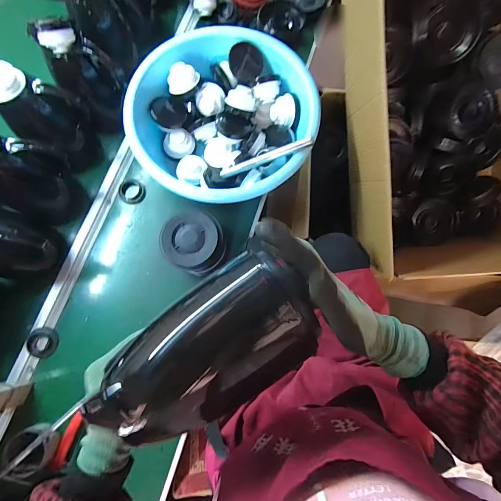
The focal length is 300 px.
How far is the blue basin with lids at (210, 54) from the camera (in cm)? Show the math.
Edges: (123, 115), (320, 115)
True size ~ 44.0 cm
Apparent size = 320 - 123 = 197 px
Depth = focal length * true size / apparent size = 300 * 44.0 / 197 = 67.0 cm
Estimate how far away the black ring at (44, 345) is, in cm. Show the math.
Edges: (25, 343), (59, 343)
True size ~ 7.0 cm
Apparent size = 59 - 25 = 34 px
Depth = focal length * true size / apparent size = 300 * 7.0 / 34 = 61.8 cm
